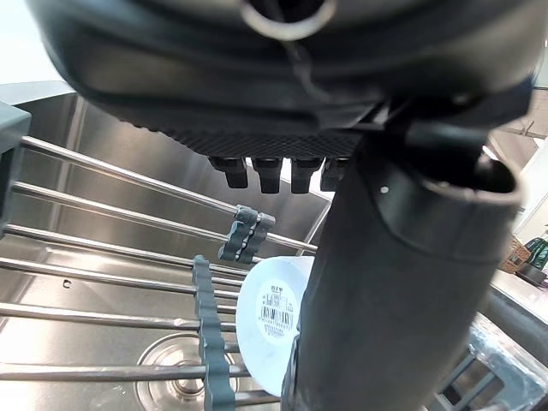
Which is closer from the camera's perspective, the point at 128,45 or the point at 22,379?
the point at 128,45

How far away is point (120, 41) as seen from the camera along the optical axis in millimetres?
40

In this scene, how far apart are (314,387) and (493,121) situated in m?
0.078

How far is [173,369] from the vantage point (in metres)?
0.153

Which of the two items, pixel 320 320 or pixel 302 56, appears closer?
pixel 302 56

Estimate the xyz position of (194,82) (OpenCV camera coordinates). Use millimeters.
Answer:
(-16, -25, 46)

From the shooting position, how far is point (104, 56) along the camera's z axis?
0.140 feet

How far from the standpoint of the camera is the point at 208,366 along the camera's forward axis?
0.489 feet

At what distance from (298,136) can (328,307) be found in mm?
45

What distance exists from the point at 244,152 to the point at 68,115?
341mm

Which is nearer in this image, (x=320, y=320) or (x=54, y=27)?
(x=54, y=27)

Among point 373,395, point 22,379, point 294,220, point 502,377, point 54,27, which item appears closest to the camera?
point 54,27

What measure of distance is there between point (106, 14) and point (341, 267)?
2.49 inches

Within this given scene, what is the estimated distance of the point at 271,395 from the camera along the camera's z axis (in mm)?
172

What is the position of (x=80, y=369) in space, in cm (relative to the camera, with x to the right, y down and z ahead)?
(-8.8, 6.5, 10.8)

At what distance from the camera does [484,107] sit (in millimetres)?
46

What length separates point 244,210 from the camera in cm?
22.9

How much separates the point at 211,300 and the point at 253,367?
0.060 m

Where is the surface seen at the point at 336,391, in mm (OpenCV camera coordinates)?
(14, 46, 68)

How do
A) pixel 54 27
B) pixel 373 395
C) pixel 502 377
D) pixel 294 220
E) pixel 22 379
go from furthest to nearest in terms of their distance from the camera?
pixel 294 220 > pixel 502 377 > pixel 22 379 > pixel 373 395 > pixel 54 27

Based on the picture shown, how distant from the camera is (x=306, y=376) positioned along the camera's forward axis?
0.252 ft

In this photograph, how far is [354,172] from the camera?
0.195 feet

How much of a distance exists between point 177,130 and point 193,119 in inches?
0.51
